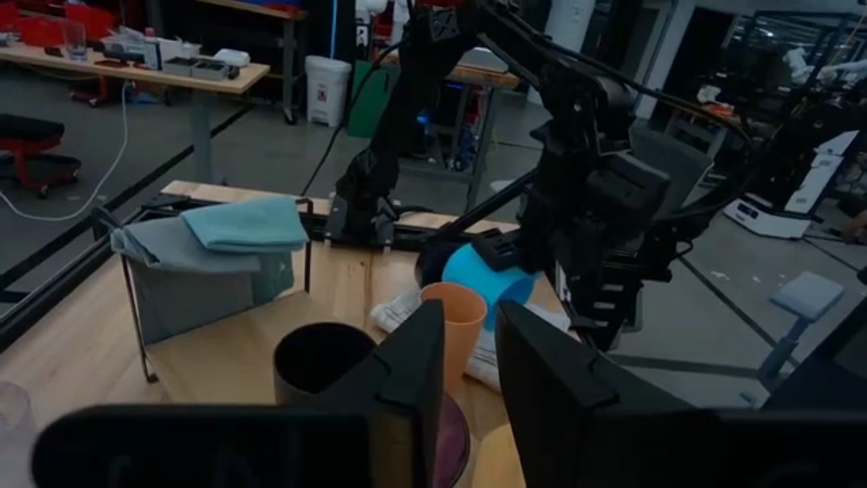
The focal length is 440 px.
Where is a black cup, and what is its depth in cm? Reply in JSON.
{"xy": [320, 351], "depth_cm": 35.5}
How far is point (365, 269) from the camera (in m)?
0.753
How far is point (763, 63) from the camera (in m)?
5.084
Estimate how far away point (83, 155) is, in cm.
298.7
